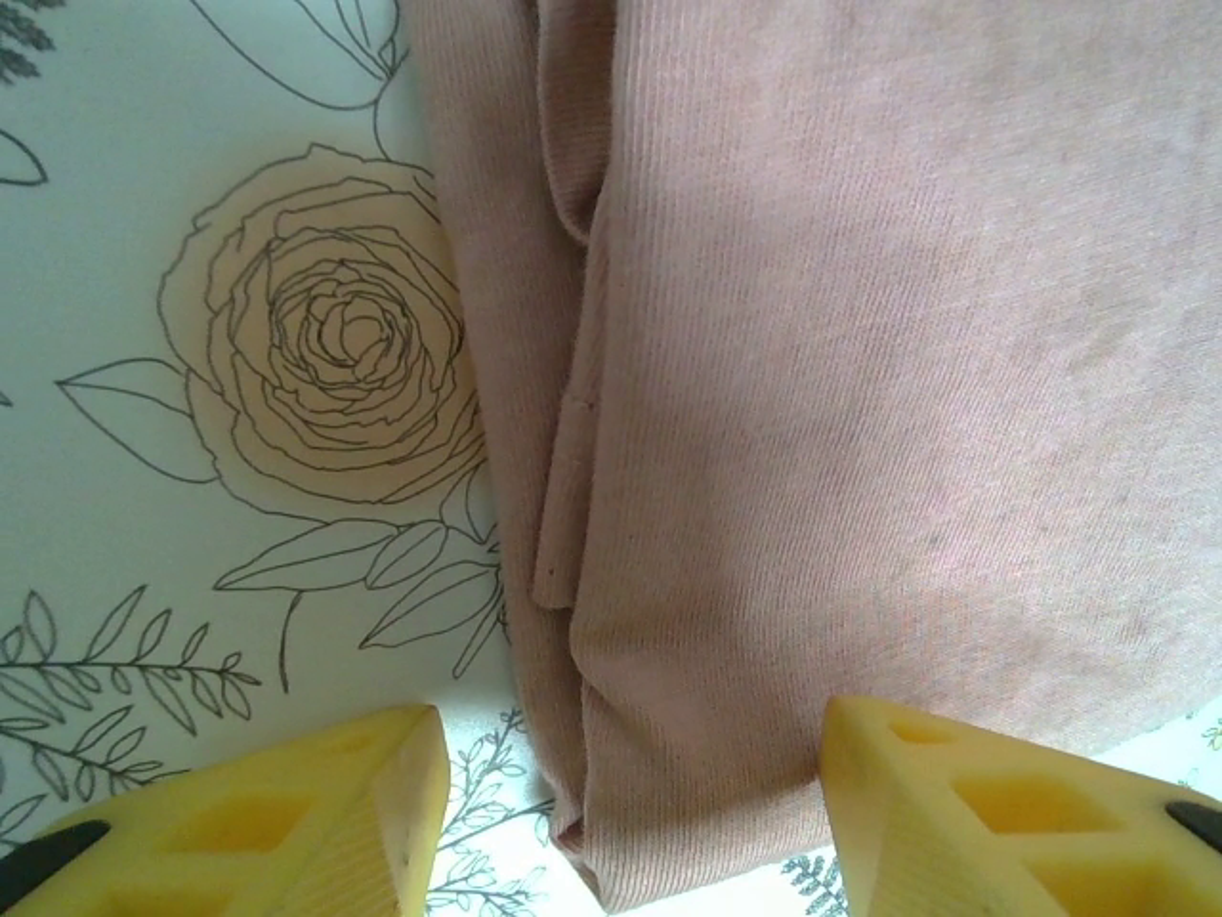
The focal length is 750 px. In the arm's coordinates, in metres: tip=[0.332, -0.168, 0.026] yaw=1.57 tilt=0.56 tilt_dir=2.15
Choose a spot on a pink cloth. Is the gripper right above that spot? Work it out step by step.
Pink cloth: pixel (842, 285)
Spot straight below the gripper: (631, 731)
Gap right in the image: about 0.020 m
Gap up in the image: about 0.054 m
Image right, in the arm's axes = (cos(yaw), sin(yaw)) = (cos(1.57), sin(1.57)) = (0.001, 1.000)
Image up, in the arm's axes = (-sin(yaw), cos(yaw)) = (-1.000, 0.001)
Move = gap right * image right + gap up * image up = 0.020 * (0.001, 1.000) + 0.054 * (-1.000, 0.001) = (-0.054, 0.020) m
Target = tip + move = (0.332, -0.168) + (-0.054, 0.020) = (0.278, -0.148) m
Distance to move = sqrt((-0.054)^2 + 0.020^2) = 0.058 m
Lined up (within 0.02 m)? 0.058 >= 0.02, so no
